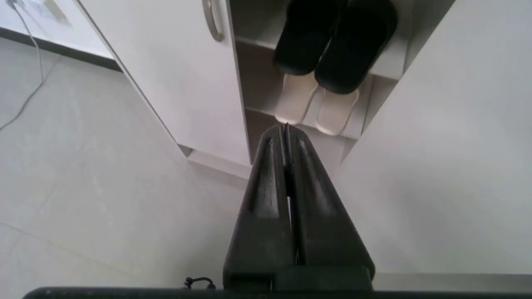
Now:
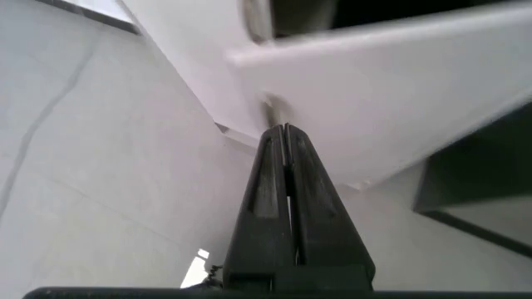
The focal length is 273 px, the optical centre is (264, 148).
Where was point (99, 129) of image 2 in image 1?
[49, 160]
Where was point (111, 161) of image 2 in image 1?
[62, 193]
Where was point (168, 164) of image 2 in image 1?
[127, 192]
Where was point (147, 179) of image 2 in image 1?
[103, 209]
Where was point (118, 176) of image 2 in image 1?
[69, 208]
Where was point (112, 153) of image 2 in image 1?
[64, 184]
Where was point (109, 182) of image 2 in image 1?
[58, 215]
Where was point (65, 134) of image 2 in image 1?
[7, 167]
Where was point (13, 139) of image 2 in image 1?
out of view
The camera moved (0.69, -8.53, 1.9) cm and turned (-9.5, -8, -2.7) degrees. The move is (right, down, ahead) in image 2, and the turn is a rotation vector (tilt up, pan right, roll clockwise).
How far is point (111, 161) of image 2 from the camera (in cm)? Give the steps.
In image 1: (62, 193)
Lens distortion: small
Without the rotation = (62, 193) rotated by (9.5, 8, 2.7) degrees = (117, 138)
Parallax in y = 138 − 161 = -23 px
Pixels from centre = 138 − 148 = -10 px
Depth = (focal length × move down − pixels from centre × move ahead) ÷ parallax = (273 × (-8.53) − (-10) × 1.9) ÷ (-23) = (-2328.69 − (-19)) ÷ (-23) = -2309.69 ÷ (-23) = 100.4 cm
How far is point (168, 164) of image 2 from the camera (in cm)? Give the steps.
In image 1: (127, 192)
Lens distortion: small
Without the rotation = (127, 192) rotated by (9.5, 8, 2.7) degrees = (172, 140)
Parallax in y = 140 − 164 = -24 px
Pixels from centre = 140 − 148 = -8 px
Depth = (focal length × move down − pixels from centre × move ahead) ÷ parallax = (273 × (-8.53) − (-8) × 1.9) ÷ (-24) = (-2328.69 − (-15.2)) ÷ (-24) = -2313.49 ÷ (-24) = 96.4 cm
